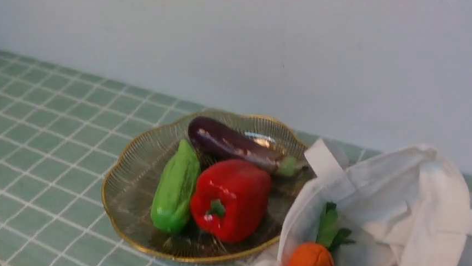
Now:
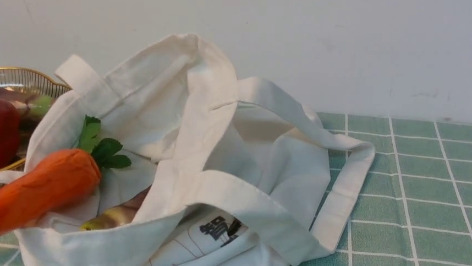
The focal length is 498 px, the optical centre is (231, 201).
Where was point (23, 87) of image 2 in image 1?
[274, 144]
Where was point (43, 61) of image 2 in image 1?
[288, 106]
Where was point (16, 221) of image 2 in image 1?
out of view
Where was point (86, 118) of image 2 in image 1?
[326, 204]
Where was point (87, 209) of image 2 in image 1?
out of view
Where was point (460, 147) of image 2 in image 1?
out of view
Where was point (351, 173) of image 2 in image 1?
out of view
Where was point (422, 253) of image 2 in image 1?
out of view
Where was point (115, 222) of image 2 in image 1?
out of view
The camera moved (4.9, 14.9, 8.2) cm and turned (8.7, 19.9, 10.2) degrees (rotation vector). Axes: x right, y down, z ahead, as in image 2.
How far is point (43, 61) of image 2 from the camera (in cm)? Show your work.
In image 1: (288, 106)
Lens distortion: small
With the camera's turn undone = (288, 106) rotated by (-8.7, -19.9, -10.2) degrees = (102, 189)
Parallax in y = 189 - 61 = 128 px
Pixels from centre = 189 - 201 = -12 px
Depth = (focal length * move down - pixels from centre * move ahead) / parallax = (498 * 14.9 - (-12) * 8.2) / 128 = (7420.2 - (-98.4)) / 128 = 7518.6 / 128 = 58.7 cm
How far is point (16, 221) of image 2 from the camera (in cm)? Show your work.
In image 1: out of view, so can't triangulate
Depth ~ 31.0 cm
